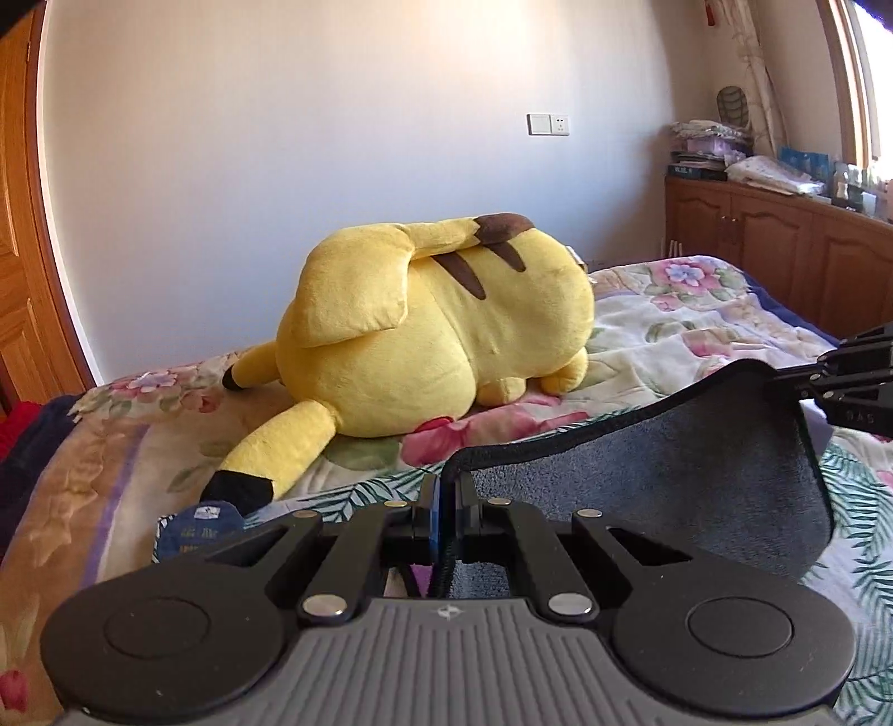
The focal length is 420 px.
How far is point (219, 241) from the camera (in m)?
1.197
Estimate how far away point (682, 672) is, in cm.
4.0
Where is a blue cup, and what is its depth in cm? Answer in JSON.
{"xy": [201, 531], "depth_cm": 22.9}
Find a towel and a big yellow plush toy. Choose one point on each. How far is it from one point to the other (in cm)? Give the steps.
Towel: at (659, 475), depth ≈ 19.9 cm
Big yellow plush toy: at (436, 330), depth ≈ 43.3 cm
Gap across the image ≈ 16.6 cm
Depth gap = 43.3 − 19.9 = 23.4 cm
Total distance = √(gap across the image² + depth gap²) = √(16.6² + 23.4²) = 28.7 cm
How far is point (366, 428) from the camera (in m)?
0.419
